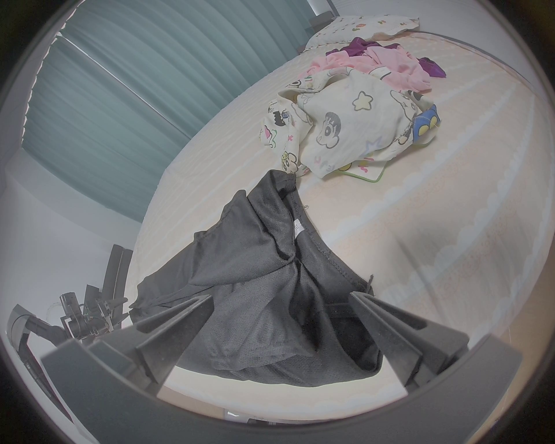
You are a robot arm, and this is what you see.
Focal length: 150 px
Query: Which one is more distant from the lens: the surface at (x=270, y=281) or the surface at (x=164, y=136)?
Result: The surface at (x=164, y=136)
Query: Which one is more distant from the lens: the surface at (x=353, y=205) or the surface at (x=154, y=124)?
Result: The surface at (x=154, y=124)
Query: Which one is more distant from the lens: the surface at (x=163, y=220) or the surface at (x=390, y=145)?
Result: The surface at (x=163, y=220)
Query: If you stretched a string from the surface at (x=164, y=136) straight to the surface at (x=270, y=281), how long would it be?
Result: ~179.6 cm
Query: what is distance of the surface at (x=279, y=293) to the camera
Result: ~12.8 cm
Query: Please estimate how far the surface at (x=390, y=145) lies from the surface at (x=353, y=205).
Result: ~7.6 cm
